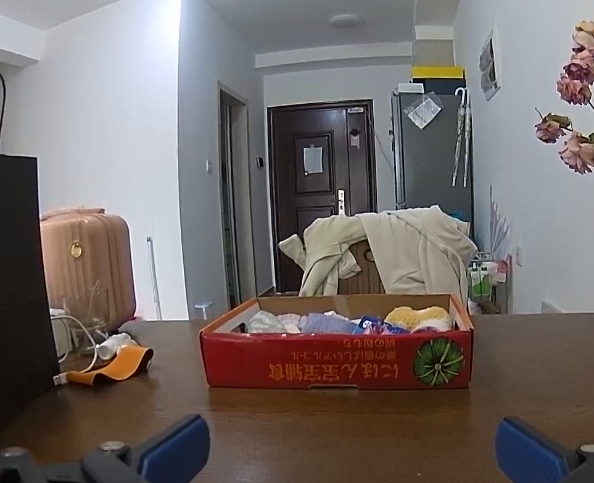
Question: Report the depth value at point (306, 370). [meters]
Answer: 0.499 meters

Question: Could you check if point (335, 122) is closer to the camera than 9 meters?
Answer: yes

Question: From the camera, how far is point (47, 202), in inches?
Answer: 123.6 inches

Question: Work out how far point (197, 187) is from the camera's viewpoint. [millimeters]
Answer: 3214 millimeters

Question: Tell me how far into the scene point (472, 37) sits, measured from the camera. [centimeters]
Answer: 256.2 centimeters

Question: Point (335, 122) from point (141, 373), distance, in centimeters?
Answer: 444.4 centimeters

